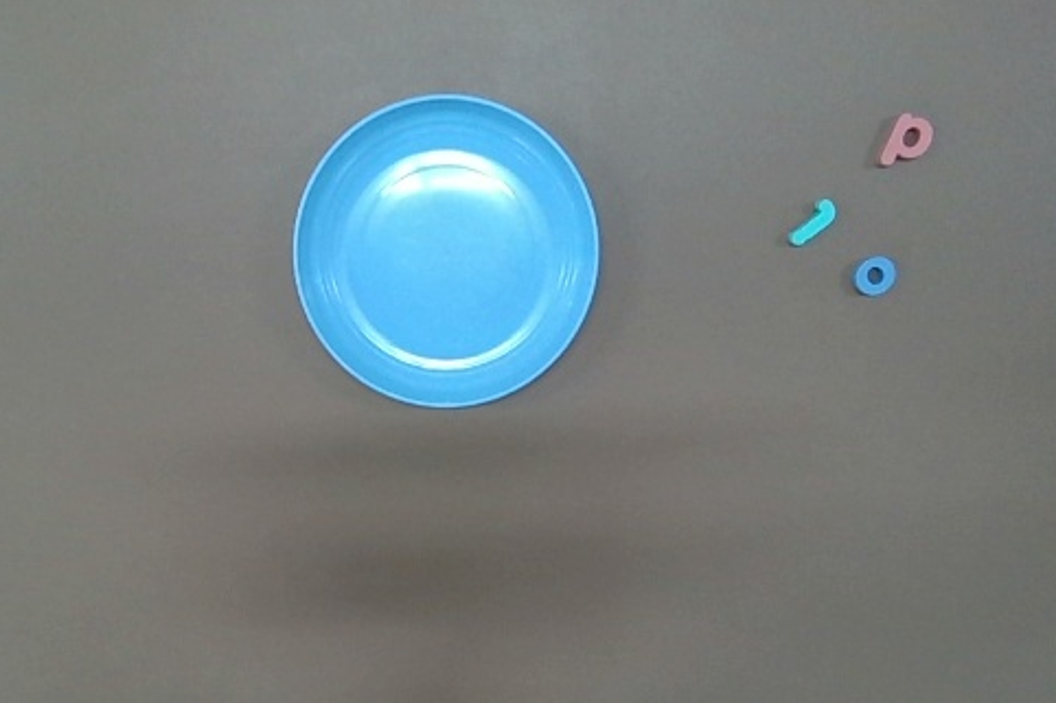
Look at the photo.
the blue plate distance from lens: 562 mm.
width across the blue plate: 196 mm.
